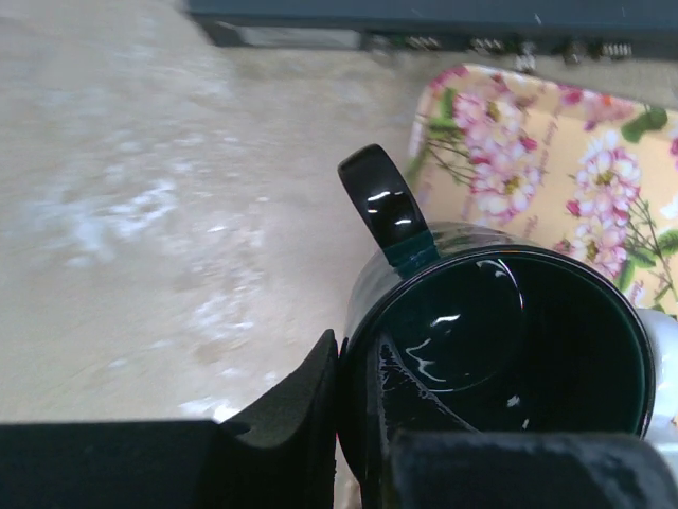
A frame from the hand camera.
[request] Can you measure the point at (x=527, y=161) to the point at (x=580, y=418), in centimeters?
[reply] 13.2 centimeters
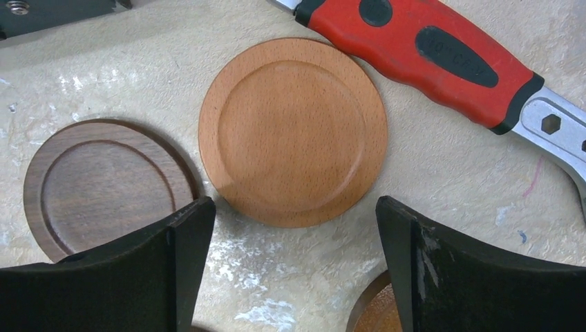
[request] Can you measure the point at (x=76, y=167) to the point at (x=294, y=135), in centimeters?
[reply] 10.9 centimeters
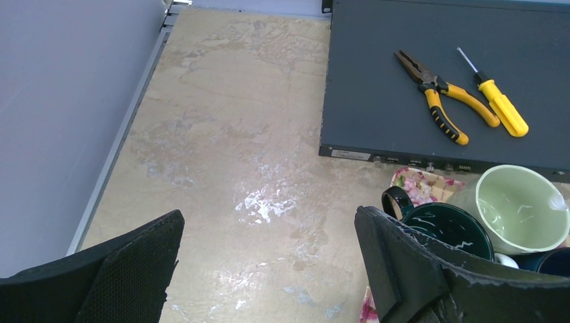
[request] Can you measure the point at (x=113, y=127) to the point at (x=341, y=177), in centimeters?
[reply] 35.4 centimeters
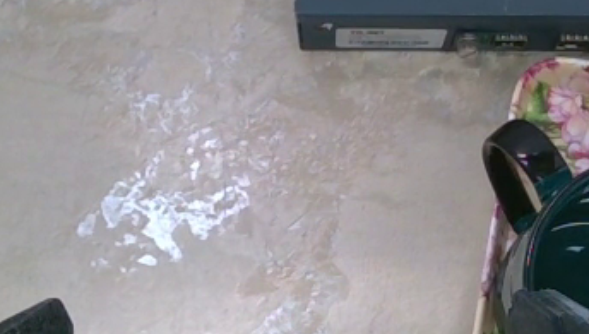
[request] Can you measure the point at (x=151, y=307) to the point at (x=274, y=69), in centimeters?
[reply] 12.4 centimeters
